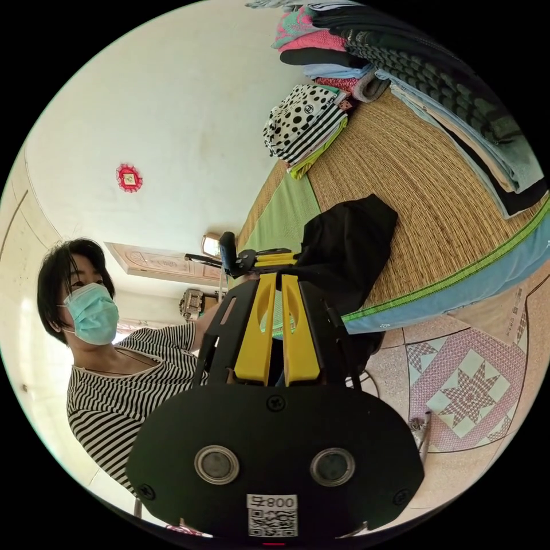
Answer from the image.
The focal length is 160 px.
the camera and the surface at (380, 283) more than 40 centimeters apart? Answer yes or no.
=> No.
